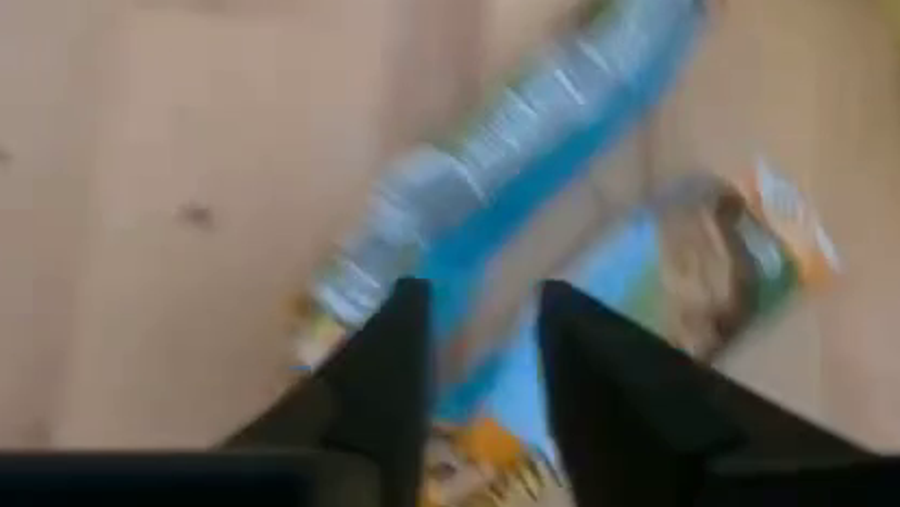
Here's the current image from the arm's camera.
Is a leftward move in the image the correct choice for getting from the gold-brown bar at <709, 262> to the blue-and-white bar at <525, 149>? yes
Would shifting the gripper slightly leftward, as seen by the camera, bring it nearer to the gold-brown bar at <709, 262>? no
